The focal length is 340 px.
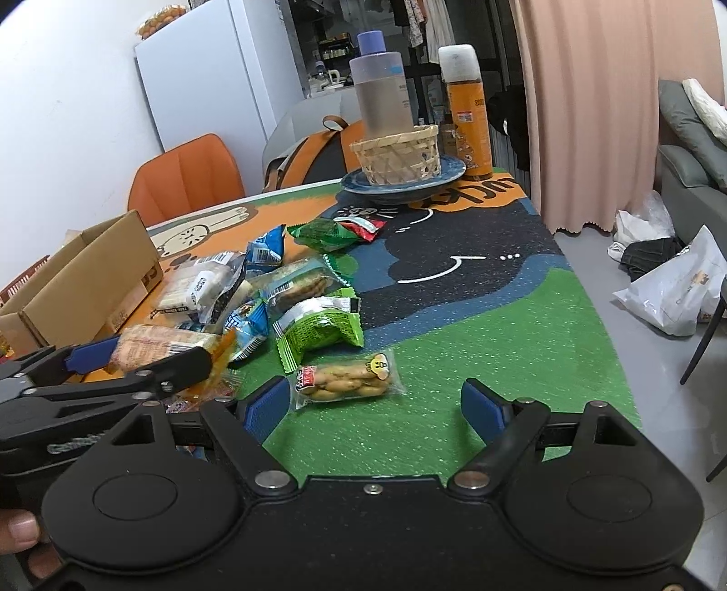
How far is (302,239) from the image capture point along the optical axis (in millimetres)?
320

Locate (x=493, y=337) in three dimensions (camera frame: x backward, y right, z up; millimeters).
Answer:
(-201, 75, -23)

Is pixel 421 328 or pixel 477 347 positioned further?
pixel 421 328

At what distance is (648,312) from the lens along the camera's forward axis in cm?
97.7

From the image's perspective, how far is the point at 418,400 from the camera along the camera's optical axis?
176mm

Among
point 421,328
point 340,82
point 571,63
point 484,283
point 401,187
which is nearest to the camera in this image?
point 421,328

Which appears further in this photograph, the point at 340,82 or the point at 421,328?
the point at 340,82

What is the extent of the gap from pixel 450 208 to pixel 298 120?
0.759 meters

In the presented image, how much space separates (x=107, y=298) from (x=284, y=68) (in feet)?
4.213

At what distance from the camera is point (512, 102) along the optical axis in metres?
1.390

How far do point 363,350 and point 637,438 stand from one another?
0.171m

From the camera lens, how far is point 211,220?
54.8cm

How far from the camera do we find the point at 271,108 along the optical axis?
1.038 metres

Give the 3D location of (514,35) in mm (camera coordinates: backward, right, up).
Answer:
(-1987, 1169, 2185)

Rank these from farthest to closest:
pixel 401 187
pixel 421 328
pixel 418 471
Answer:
pixel 401 187 → pixel 421 328 → pixel 418 471

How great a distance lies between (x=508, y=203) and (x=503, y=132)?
146.1cm

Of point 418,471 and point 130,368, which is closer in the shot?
point 418,471

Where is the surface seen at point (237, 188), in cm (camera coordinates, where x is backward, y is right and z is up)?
(-108.3, -47.6, 39.0)

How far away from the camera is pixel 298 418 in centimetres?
18.1

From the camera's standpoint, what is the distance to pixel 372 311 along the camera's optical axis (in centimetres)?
24.8

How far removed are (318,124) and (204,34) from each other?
2.145ft

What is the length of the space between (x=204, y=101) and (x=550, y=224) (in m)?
1.702

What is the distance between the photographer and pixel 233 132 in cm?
108.7
